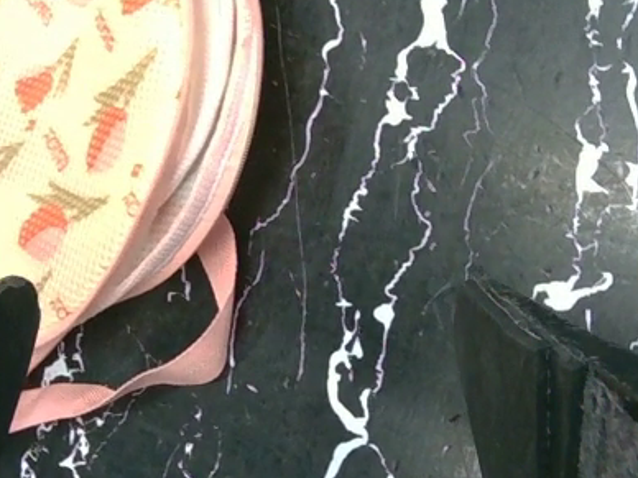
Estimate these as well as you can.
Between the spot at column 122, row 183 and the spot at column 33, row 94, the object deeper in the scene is the spot at column 33, row 94.
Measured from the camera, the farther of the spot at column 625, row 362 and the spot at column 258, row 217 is the spot at column 258, row 217.
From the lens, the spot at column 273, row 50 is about 10.5in away.
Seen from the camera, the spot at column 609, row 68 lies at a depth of 8.5in.
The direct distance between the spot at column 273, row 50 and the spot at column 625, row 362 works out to 7.8in.
